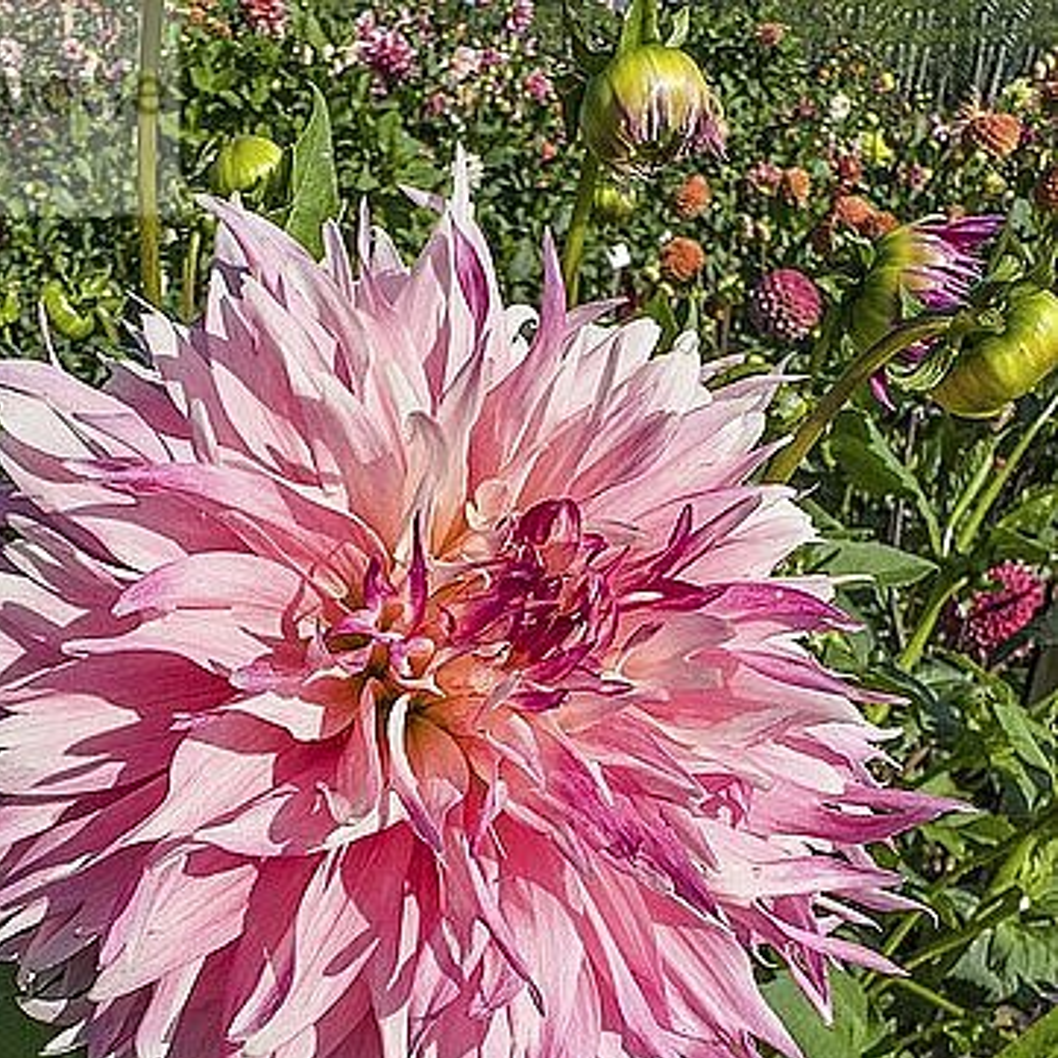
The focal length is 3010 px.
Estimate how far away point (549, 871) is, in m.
0.606
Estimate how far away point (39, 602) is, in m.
0.602
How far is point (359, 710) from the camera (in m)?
0.600
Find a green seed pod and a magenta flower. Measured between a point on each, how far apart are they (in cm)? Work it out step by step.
Green seed pod: at (649, 109), depth ~ 70.5 cm
Magenta flower: at (394, 722), depth ~ 59.1 cm
Difference in the image plane ~ 16.1 cm
Depth difference = 70.5 - 59.1 = 11.4 cm
Straight-line distance = sqrt(difference in the image plane**2 + depth difference**2) = sqrt(16.1**2 + 11.4**2) = 19.7 cm
